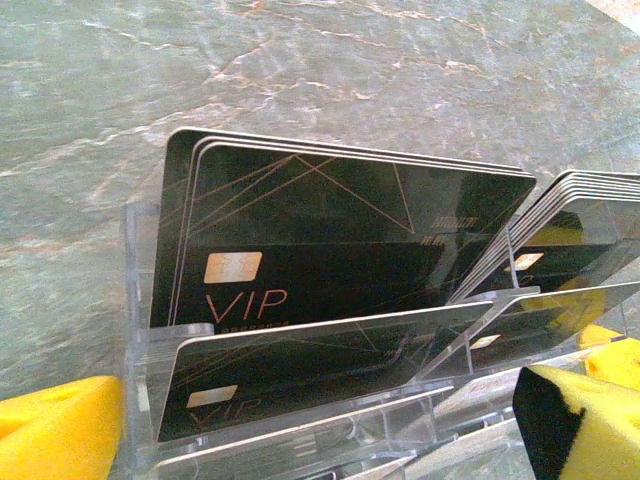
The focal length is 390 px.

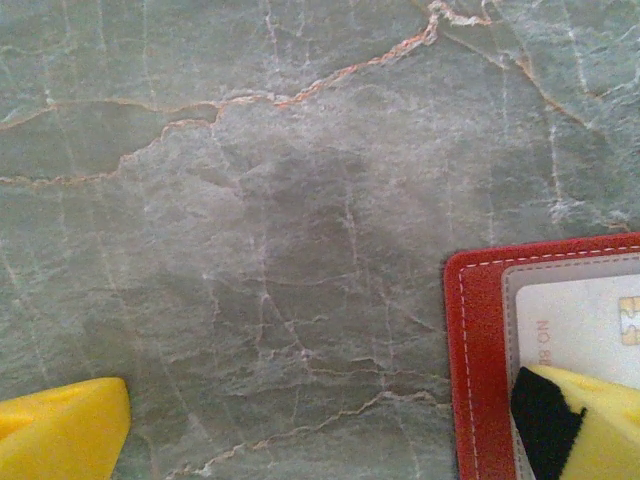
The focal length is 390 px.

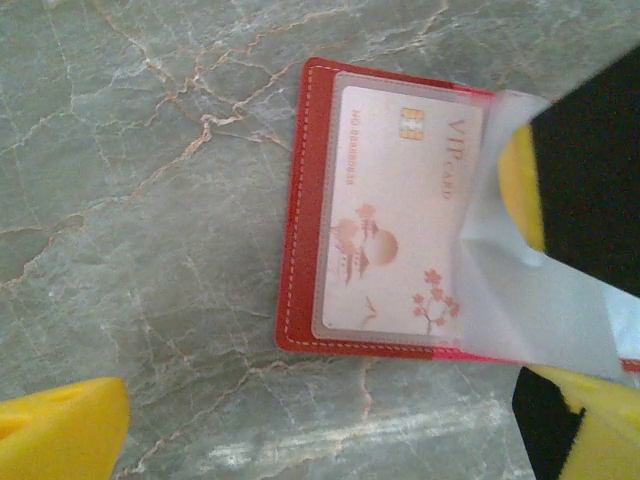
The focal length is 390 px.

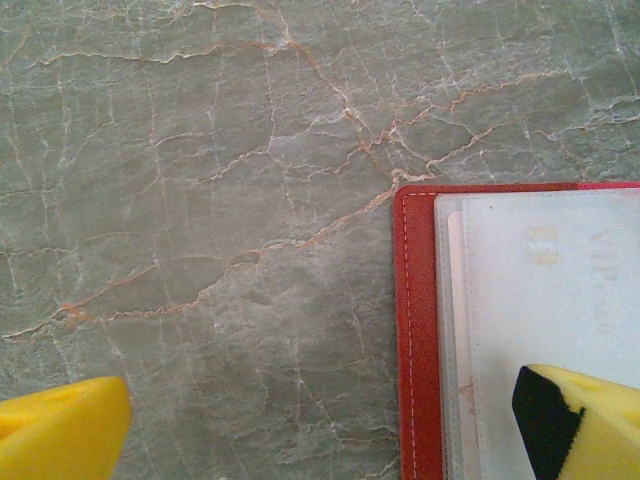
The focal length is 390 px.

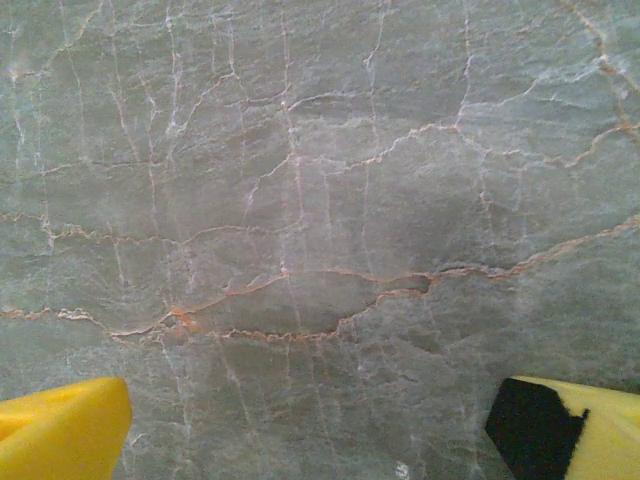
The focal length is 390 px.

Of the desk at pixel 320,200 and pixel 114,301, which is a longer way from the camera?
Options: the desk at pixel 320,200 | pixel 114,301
pixel 114,301
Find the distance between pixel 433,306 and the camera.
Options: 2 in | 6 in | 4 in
4 in
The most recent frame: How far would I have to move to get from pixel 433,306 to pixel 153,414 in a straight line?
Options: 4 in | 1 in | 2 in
4 in
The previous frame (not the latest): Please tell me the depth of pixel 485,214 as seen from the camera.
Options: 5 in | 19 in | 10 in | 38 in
5 in
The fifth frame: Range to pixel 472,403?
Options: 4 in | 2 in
4 in
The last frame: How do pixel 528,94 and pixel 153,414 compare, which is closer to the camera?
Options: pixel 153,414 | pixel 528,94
pixel 528,94
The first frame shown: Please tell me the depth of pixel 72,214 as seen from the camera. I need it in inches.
6 in.
